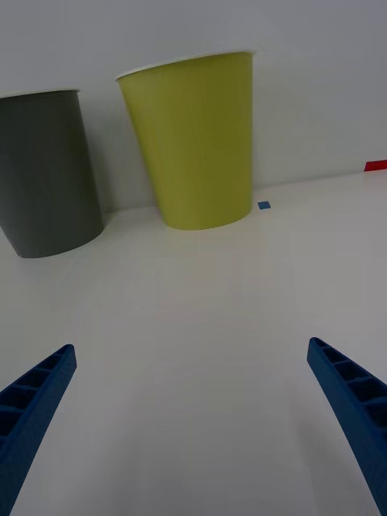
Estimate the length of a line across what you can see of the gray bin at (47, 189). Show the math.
Real span ≈ 22.8 cm
Opposite edges: (32, 94), (55, 253)
Apparent span = sqrt((55 - 32)^2 + (253 - 94)^2) = 161 px
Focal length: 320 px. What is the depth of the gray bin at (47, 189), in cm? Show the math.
Distance from the camera = focal length * real span / apparent span = 320 * 22.8 / 161 = 45.3 cm
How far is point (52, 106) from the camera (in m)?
0.426
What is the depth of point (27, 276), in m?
0.454
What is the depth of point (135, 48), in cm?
52.6
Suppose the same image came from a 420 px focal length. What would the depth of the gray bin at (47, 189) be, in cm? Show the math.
Distance from the camera = focal length * real span / apparent span = 420 * 22.8 / 161 = 59.5 cm
